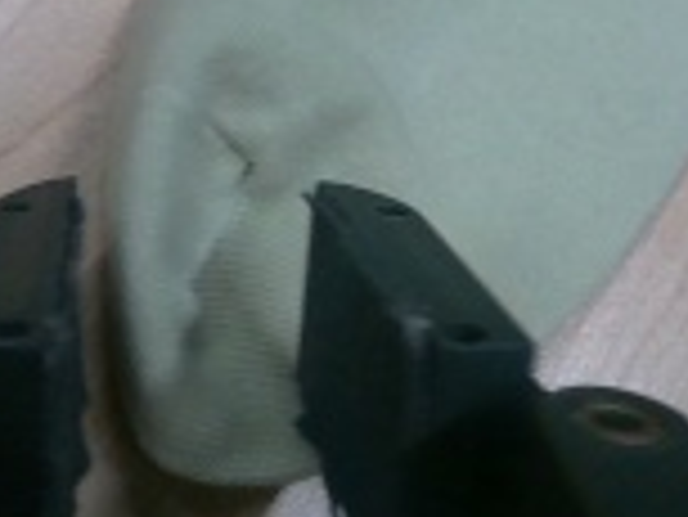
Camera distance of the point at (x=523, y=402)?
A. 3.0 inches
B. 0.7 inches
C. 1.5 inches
A.
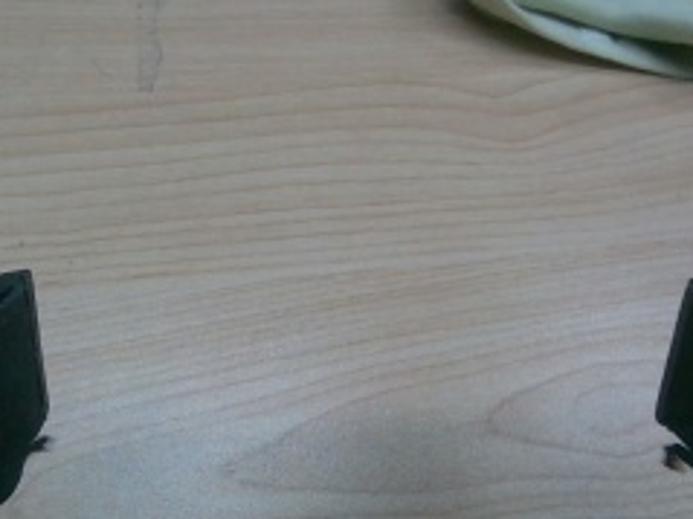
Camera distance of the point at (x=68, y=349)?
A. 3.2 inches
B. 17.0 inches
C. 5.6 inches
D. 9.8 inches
C.
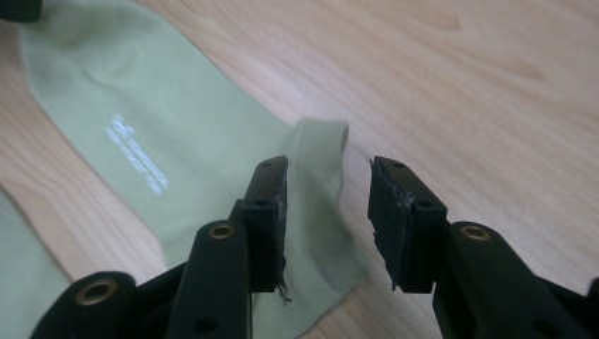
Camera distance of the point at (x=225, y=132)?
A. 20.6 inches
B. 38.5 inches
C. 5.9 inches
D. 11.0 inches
C.
